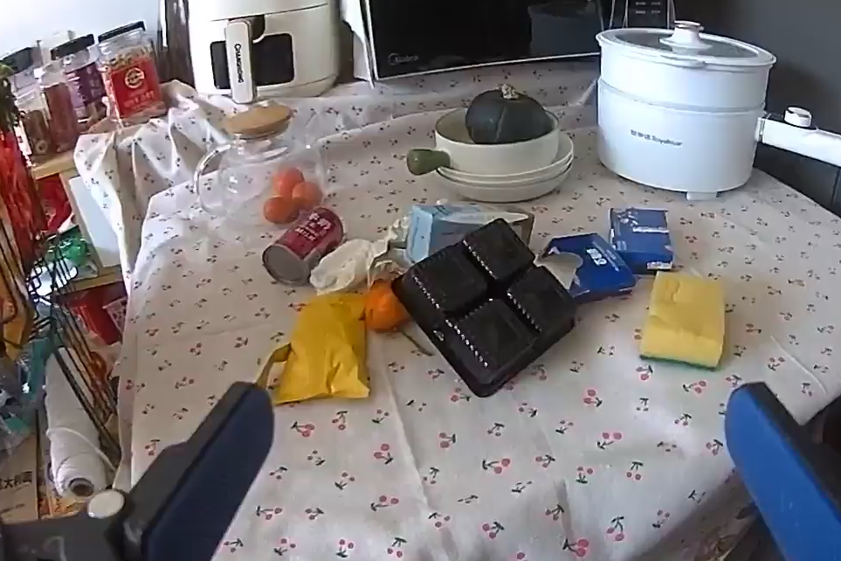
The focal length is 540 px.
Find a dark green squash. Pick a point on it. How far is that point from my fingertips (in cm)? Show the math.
Where the fingertips would meet: pixel (496, 377), depth ~ 13.1 cm
Dark green squash: pixel (503, 114), depth ~ 61.3 cm
Ahead = object depth - fingertip depth = 61.3 - 13.1 = 48.2 cm
Right of the fingertips ~ 0.7 cm
Down from the fingertips ~ -17.6 cm
Total distance = sqrt(ahead**2 + right**2 + down**2) = sqrt(48.2**2 + 0.7**2 + (-17.6)**2) = 51.3 cm
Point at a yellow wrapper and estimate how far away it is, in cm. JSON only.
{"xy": [324, 356], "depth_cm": 39.4}
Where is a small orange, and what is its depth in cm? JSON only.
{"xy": [280, 210], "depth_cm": 59.8}
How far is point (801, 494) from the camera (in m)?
0.078
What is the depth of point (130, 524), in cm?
6.1
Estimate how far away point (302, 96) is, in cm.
74.7
